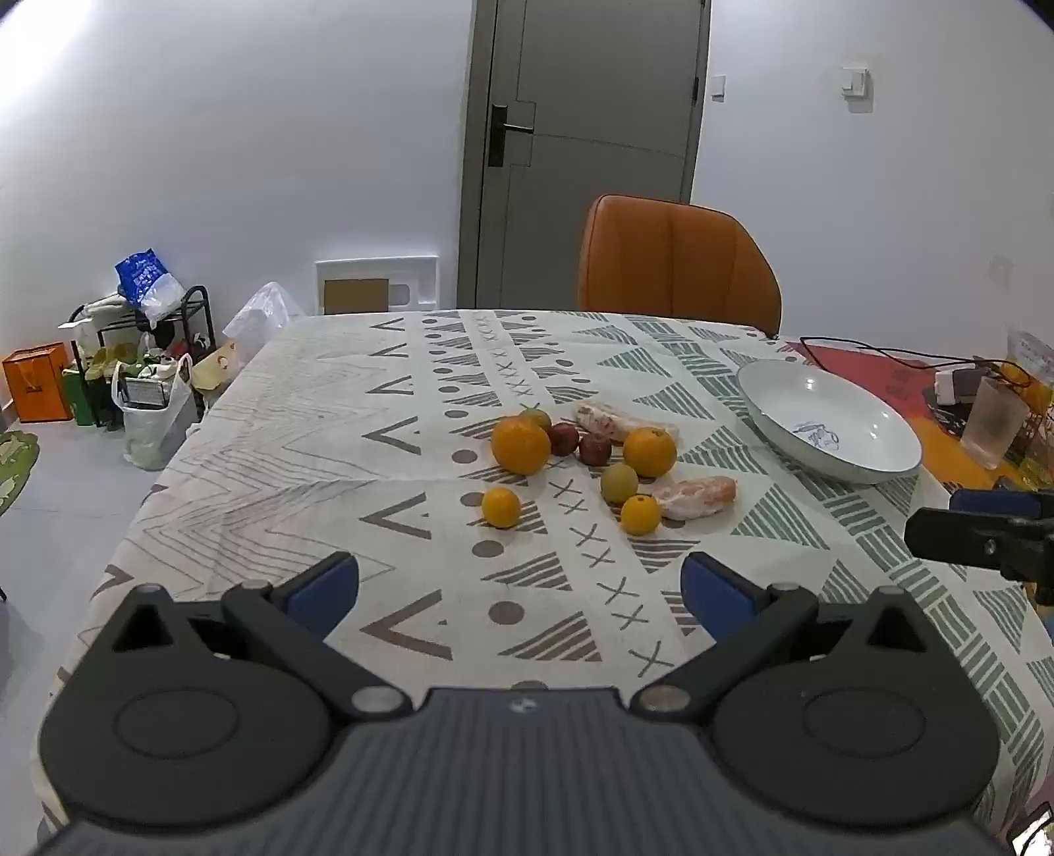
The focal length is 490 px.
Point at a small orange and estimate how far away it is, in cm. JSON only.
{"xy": [521, 447], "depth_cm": 32.6}
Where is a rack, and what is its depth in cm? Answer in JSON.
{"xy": [195, 298], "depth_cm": 150.0}
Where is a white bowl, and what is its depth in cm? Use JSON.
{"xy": [829, 423], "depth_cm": 43.9}
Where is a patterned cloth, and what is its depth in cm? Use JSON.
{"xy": [349, 438], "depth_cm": 35.3}
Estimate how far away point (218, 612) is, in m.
0.079
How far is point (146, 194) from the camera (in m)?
1.272
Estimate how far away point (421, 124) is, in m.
1.407
